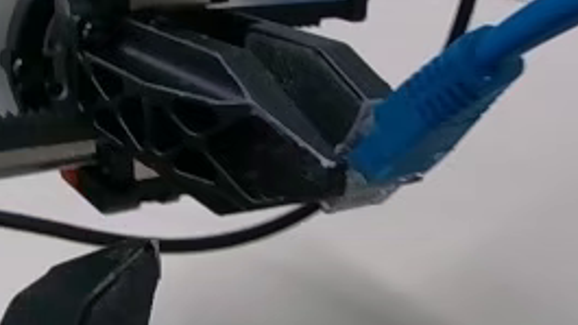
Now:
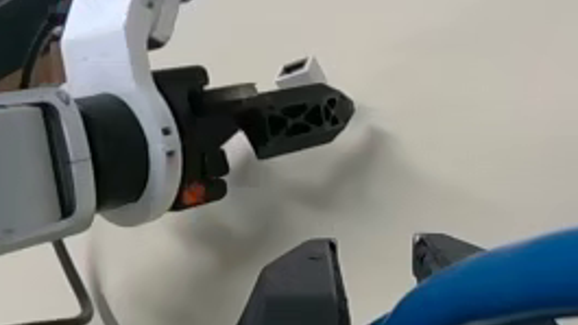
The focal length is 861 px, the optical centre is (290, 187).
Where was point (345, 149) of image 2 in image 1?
hidden
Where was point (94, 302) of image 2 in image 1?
hidden
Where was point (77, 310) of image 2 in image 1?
hidden
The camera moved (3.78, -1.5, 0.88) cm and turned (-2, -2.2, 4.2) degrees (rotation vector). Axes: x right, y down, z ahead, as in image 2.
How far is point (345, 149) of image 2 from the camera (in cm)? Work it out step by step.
Match in image 1: hidden, so can't triangulate
Depth by eye ≈ 42.5 cm
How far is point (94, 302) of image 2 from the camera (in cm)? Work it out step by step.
Match in image 1: hidden, so can't triangulate
Depth by eye ≈ 42.2 cm
